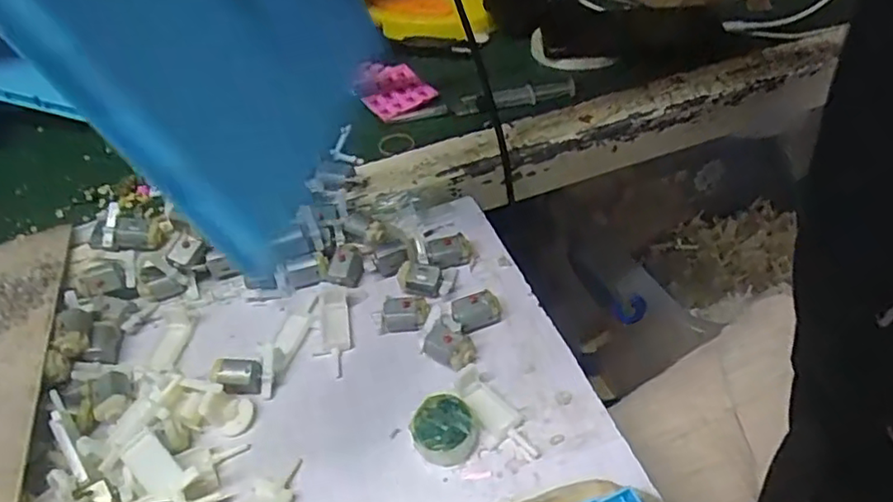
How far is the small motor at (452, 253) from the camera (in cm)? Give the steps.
Edges: (427, 256), (472, 246)
True size ≈ 3.1 cm
Size in the image = √((472 − 427)² + (256 − 246)²) = 46 px
Focal length ≈ 630 px
Depth = focal length × true size / size in the image = 630 × 3.1 / 46 = 42.5 cm
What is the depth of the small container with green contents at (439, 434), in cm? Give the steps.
Edges: (444, 392), (444, 466)
True size ≈ 3.9 cm
Size in the image = 466 − 392 = 74 px
Depth = focal length × true size / size in the image = 630 × 3.9 / 74 = 33.2 cm
